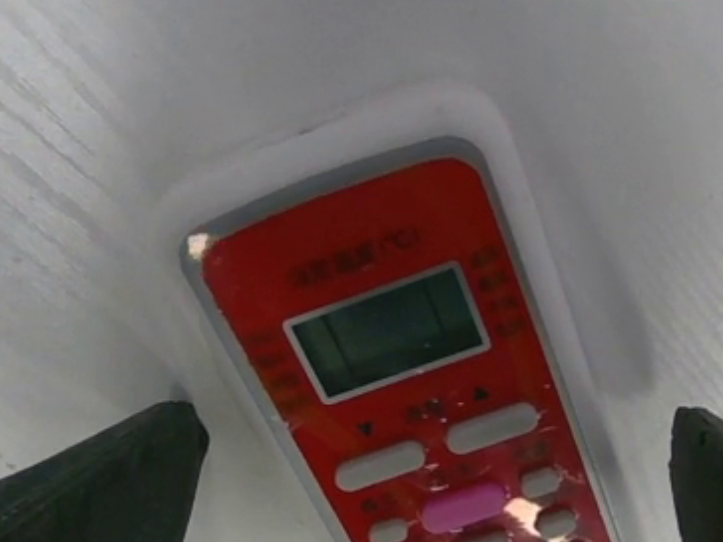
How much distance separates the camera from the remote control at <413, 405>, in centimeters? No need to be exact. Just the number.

13

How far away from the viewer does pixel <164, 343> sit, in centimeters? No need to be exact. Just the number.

15

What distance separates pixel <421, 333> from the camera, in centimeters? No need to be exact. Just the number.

13

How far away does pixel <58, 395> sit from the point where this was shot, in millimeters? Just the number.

152

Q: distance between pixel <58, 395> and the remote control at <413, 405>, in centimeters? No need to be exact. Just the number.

6

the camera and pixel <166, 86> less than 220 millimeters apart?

yes

